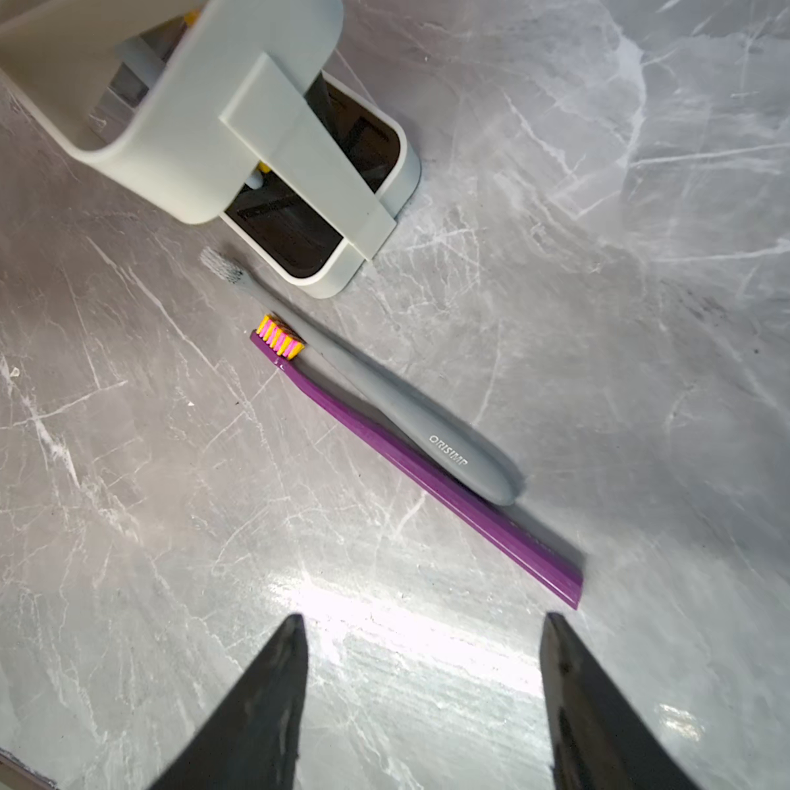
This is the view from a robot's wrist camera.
Q1. How far should the end effector advance along its axis to be level with the grey toothbrush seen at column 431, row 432? Answer in cm.
A1. It's 10 cm.

Q2. So if I just push forward from here, do I pass within 3 cm of the grey toothbrush? True or false?
A2. True

